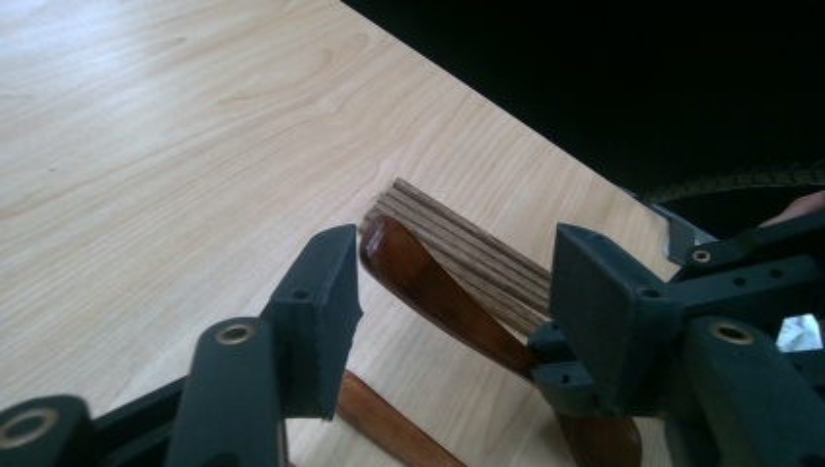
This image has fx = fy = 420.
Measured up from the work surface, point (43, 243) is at 0.0 inches.
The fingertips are 3.8 inches off the work surface.
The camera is 7.3 inches above the work surface.
